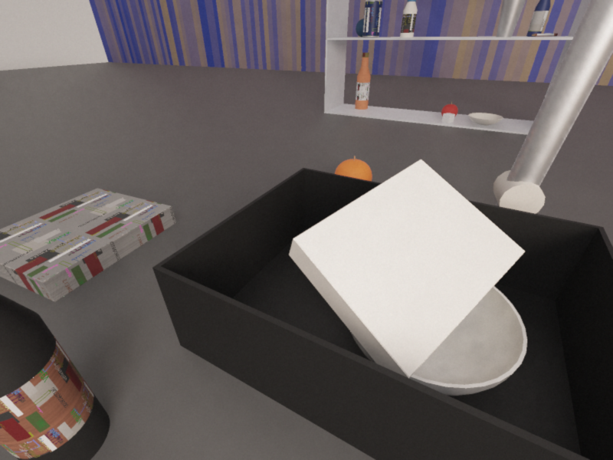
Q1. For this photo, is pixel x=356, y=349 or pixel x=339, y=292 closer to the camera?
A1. pixel x=339, y=292

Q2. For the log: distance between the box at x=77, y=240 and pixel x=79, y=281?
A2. about 0.076 m

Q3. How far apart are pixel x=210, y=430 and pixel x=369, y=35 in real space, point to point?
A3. about 1.378 m

